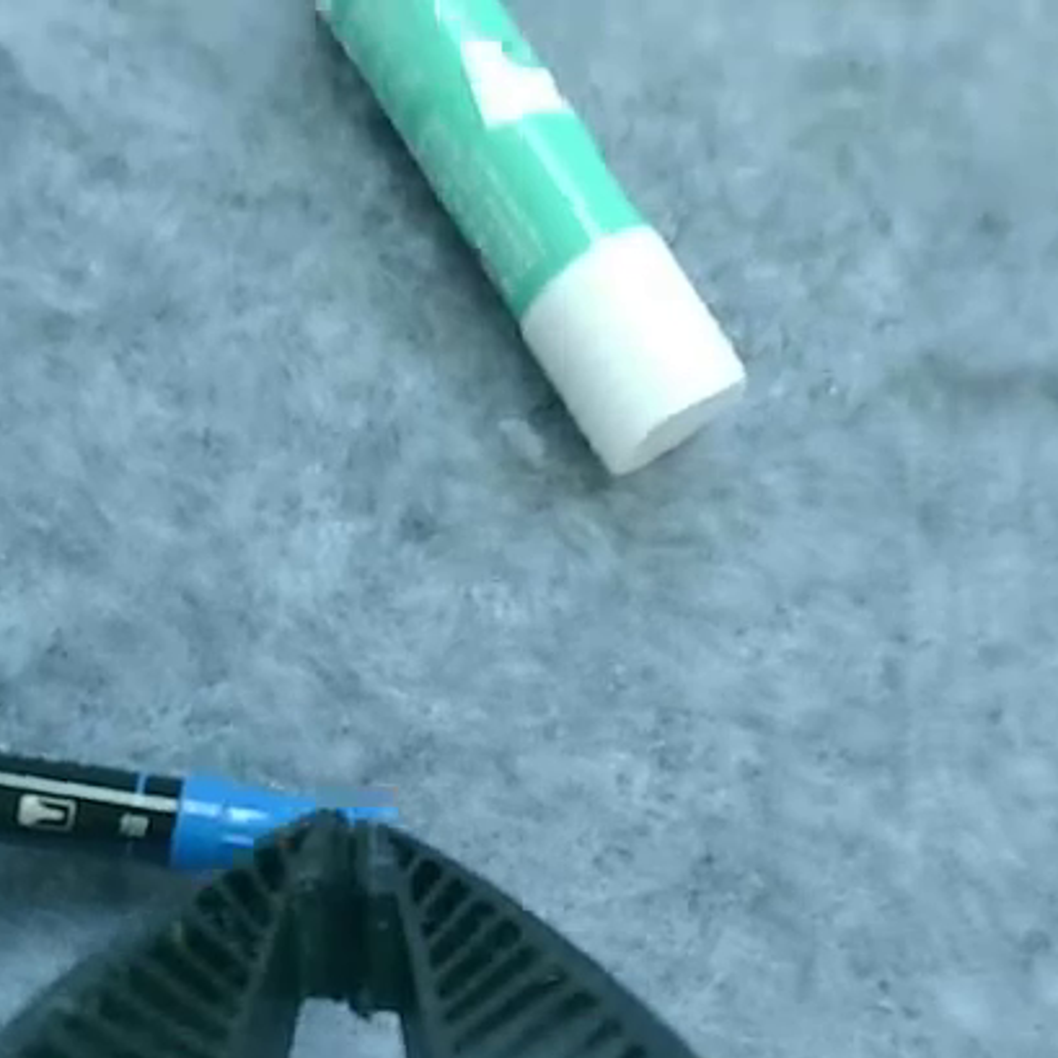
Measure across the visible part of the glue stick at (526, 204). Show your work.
True span ≈ 1.9 cm
Edges: (469, 241), (602, 156)
Apparent span = sqrt((602 - 469)^2 + (241 - 156)^2) = 158 px
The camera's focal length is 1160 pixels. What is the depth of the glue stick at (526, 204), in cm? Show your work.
Distance = focal length * true span / apparent span = 1160 * 1.9 / 158 = 13.9 cm
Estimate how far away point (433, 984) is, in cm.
10.1
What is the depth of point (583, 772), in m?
0.146
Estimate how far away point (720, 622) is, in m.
0.151
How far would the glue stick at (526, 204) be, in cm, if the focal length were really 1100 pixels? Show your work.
Distance = focal length * true span / apparent span = 1100 * 1.9 / 158 = 13.2 cm
